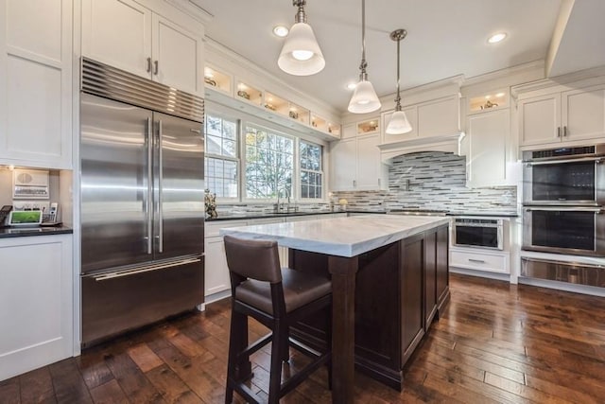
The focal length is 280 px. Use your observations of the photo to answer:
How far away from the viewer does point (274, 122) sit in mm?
4184

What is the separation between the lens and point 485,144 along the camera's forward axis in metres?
3.83

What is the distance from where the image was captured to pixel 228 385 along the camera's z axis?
1.36m

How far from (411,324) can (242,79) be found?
3117 millimetres

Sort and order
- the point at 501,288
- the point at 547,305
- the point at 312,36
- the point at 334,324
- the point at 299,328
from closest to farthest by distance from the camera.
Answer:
the point at 334,324, the point at 312,36, the point at 299,328, the point at 547,305, the point at 501,288

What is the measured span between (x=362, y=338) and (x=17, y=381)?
6.70ft

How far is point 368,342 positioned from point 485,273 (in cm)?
297

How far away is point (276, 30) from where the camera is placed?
279 centimetres

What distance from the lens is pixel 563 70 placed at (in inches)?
120

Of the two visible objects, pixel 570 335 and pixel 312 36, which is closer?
pixel 312 36

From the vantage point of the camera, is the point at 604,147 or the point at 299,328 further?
the point at 604,147

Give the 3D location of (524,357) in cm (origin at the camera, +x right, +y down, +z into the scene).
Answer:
(149, 104, 185)

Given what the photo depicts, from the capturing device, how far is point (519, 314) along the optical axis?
255cm

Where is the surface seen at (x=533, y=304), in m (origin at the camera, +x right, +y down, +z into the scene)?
(2.36, 1.04, 2.80)

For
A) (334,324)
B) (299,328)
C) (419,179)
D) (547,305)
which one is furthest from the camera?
(419,179)

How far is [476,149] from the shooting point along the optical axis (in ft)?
12.8

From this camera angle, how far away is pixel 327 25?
2.71m

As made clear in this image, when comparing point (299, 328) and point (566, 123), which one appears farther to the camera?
point (566, 123)

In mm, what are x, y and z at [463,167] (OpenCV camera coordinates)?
(2482, -524, 4234)

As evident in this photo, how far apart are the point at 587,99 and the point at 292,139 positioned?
3722mm

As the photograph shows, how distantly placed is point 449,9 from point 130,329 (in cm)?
385

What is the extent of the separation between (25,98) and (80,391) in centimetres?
178

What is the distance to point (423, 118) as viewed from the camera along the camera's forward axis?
4.14 meters
